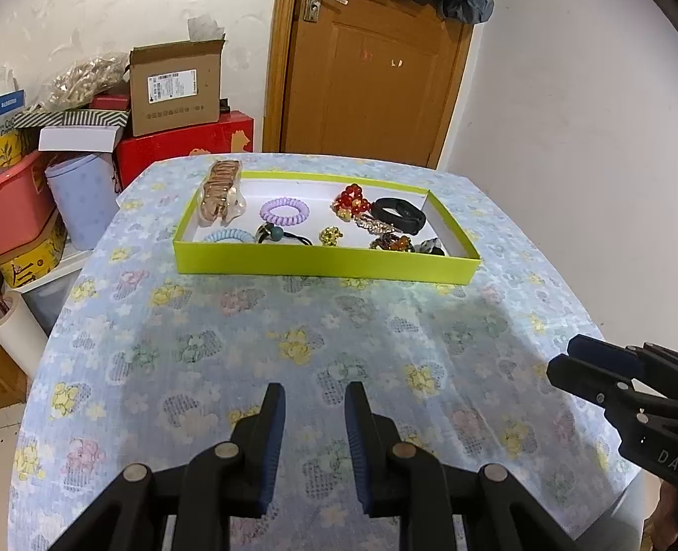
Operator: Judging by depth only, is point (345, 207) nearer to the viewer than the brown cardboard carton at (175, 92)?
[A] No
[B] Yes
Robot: [B]
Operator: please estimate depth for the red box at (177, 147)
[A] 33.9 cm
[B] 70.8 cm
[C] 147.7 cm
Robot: [B]
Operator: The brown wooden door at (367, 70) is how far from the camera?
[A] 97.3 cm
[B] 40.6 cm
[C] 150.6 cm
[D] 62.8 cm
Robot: [A]
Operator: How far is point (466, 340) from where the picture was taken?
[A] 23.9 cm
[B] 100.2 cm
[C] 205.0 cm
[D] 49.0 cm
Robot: [A]
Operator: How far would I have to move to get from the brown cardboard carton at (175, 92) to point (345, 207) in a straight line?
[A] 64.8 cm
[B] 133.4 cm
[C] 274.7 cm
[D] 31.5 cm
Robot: [A]
